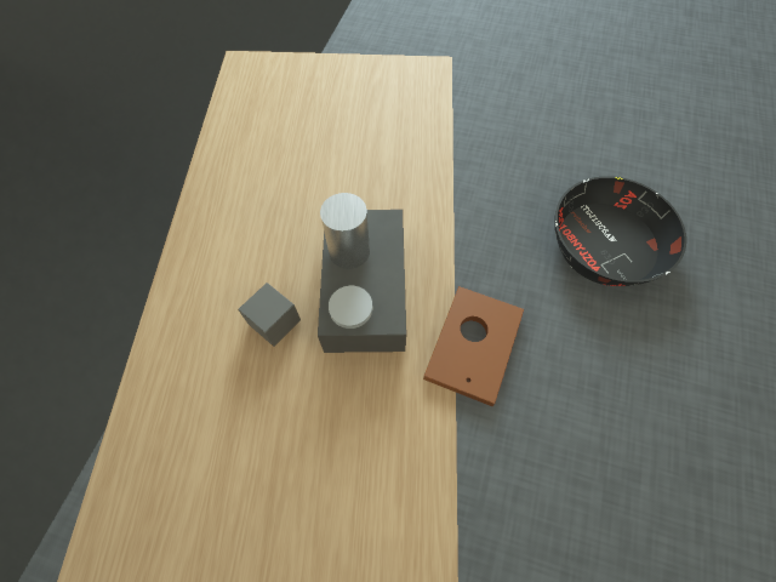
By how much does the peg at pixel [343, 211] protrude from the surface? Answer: 5.7 cm
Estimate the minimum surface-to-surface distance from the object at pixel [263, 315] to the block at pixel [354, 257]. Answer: 2.2 cm
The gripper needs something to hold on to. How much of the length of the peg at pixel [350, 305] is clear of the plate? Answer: 0.6 cm
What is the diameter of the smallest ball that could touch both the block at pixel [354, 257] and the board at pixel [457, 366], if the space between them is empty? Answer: 2.3 cm
